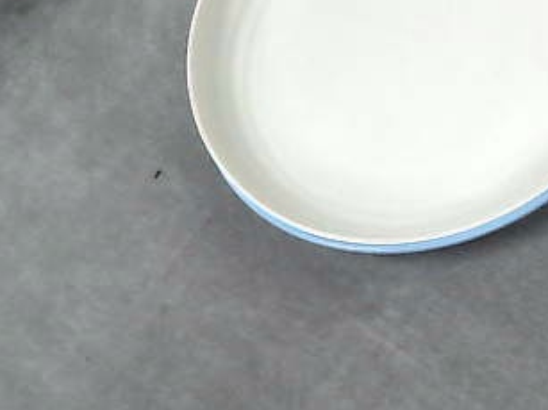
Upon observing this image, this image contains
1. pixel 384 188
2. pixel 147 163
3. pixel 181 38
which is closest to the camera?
pixel 384 188

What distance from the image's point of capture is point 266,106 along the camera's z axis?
39.3 cm

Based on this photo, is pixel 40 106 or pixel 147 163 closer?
pixel 147 163

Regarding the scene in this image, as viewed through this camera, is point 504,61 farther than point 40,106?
No

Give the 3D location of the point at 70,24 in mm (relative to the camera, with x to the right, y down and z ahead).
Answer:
(-117, -103, 478)

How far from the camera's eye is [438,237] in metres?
0.32

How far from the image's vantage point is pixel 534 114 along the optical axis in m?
0.34

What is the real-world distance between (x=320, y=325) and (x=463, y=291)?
2.46 inches

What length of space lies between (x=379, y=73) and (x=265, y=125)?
58 millimetres

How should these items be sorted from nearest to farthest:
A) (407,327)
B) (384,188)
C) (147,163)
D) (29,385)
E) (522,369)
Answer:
(522,369) < (407,327) < (384,188) < (29,385) < (147,163)

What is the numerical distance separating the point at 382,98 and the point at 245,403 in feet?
0.50

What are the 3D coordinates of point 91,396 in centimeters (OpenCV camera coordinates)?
(-8.5, 8.9, 36.9)

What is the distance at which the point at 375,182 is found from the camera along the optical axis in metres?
0.36

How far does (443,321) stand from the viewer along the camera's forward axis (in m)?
0.33

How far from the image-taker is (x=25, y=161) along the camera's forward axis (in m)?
0.45

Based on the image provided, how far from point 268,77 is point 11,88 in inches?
6.50

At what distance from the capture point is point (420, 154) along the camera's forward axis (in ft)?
1.17

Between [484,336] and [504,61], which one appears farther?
[504,61]

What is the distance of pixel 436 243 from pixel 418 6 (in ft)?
0.43

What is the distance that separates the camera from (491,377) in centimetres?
31.0

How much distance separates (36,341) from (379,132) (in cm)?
19.4

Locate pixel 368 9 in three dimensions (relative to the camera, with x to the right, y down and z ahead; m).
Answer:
(0.046, -0.094, 0.399)

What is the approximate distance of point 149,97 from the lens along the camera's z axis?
435 millimetres
